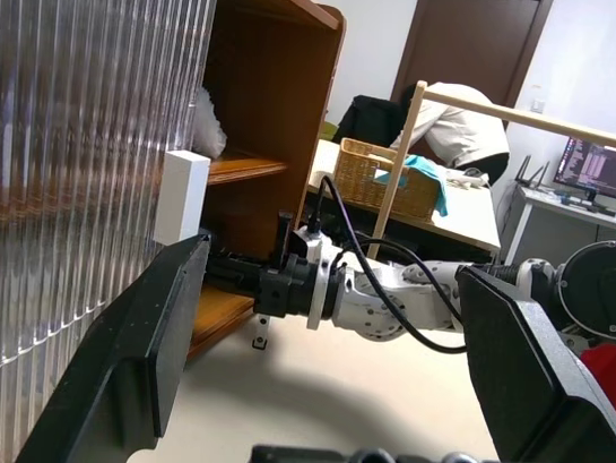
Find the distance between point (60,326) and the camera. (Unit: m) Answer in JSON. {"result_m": 0.241}
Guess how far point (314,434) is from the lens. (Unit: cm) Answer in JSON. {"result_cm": 36.2}
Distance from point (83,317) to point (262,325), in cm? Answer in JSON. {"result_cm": 25.2}
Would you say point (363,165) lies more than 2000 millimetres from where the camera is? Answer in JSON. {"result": false}
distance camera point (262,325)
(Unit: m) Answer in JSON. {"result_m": 0.487}
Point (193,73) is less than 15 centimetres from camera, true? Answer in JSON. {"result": false}
